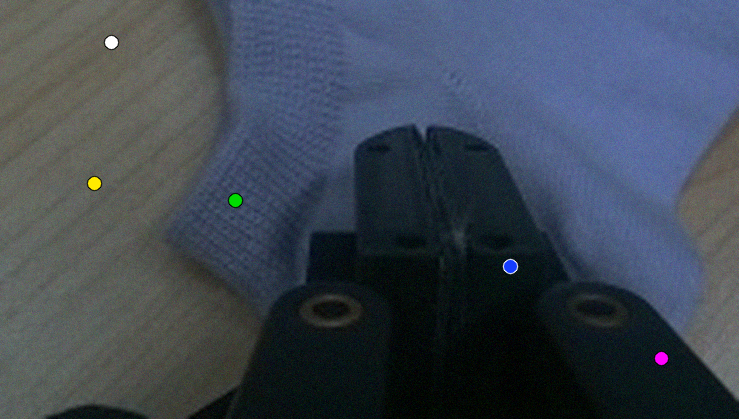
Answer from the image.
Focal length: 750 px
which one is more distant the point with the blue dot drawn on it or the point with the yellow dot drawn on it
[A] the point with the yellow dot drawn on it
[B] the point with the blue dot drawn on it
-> A
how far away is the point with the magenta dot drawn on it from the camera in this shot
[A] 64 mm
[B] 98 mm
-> A
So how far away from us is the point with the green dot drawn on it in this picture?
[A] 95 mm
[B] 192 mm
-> A
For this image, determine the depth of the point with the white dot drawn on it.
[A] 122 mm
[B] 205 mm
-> A
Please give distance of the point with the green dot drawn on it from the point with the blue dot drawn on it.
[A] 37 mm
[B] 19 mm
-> A
